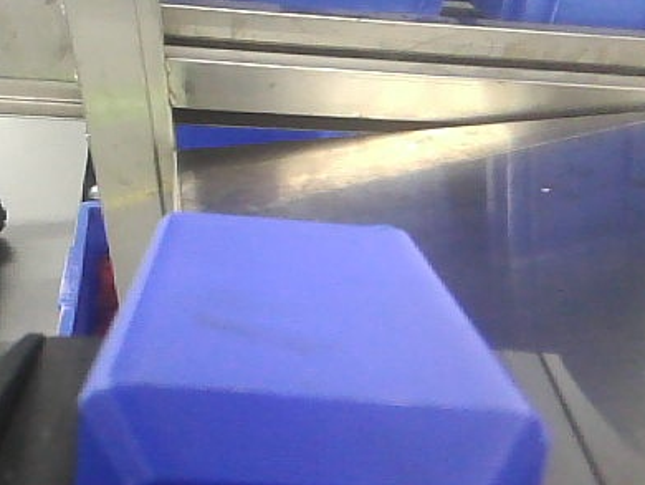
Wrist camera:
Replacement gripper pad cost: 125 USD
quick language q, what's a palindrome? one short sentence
A palindrome is a word or phrase that reads the same forwards and backwards.

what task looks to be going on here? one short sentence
It looks like a robot or hand-held gripper working around a metal workstation with bins, but the exact task isn't clear.

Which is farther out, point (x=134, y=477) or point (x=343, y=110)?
Point (x=343, y=110)

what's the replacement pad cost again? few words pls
125 USD

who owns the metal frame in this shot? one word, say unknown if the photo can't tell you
Unknown

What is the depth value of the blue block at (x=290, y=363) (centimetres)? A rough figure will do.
~8 centimeters

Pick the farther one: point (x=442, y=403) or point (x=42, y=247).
Point (x=42, y=247)

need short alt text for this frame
Blue block-like object near a metal frame

